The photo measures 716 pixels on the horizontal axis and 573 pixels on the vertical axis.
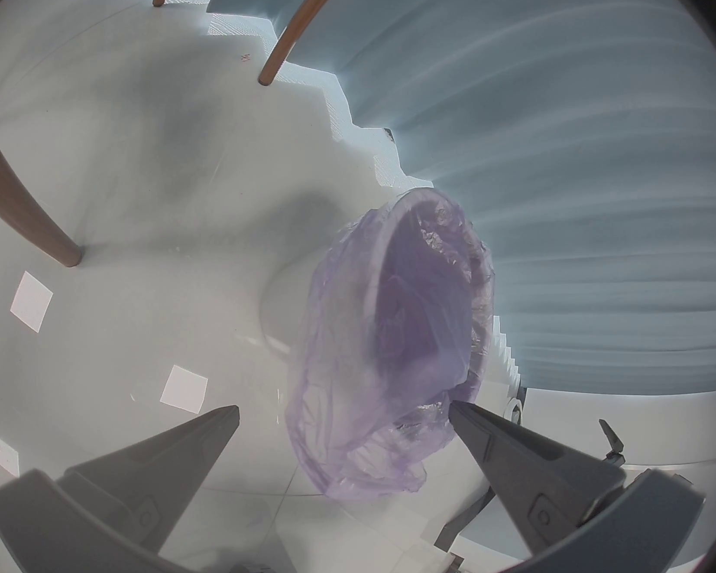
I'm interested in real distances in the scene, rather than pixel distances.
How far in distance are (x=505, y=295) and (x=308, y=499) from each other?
94.9 centimetres

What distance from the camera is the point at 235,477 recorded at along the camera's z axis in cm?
23.9

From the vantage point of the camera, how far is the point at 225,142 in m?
0.282

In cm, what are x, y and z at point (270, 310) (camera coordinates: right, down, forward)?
(-13.0, 3.5, 32.0)

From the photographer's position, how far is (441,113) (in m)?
0.416

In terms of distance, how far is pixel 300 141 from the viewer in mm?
377

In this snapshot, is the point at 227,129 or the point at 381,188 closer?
the point at 227,129

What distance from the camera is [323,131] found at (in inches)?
16.39

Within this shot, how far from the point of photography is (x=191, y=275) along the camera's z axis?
0.248 metres

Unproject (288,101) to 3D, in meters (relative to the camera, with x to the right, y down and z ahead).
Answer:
(-0.130, -0.373, 0.361)

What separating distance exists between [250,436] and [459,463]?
99.5cm

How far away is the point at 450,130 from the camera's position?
16.31 inches

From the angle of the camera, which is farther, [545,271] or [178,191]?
[545,271]

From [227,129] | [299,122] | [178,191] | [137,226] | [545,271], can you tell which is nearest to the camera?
[137,226]

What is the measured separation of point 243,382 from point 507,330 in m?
1.235

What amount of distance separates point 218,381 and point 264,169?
1.090 feet

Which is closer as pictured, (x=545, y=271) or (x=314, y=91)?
(x=314, y=91)

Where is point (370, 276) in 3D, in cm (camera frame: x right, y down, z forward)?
(0.7, -0.5, 12.4)

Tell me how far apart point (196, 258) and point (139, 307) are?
9.8 cm

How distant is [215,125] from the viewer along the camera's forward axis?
0.270 metres

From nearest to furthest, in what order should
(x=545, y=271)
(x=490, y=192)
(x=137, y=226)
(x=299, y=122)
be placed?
(x=137, y=226), (x=299, y=122), (x=490, y=192), (x=545, y=271)

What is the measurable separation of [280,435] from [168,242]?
32.9 cm

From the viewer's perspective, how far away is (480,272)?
248 millimetres
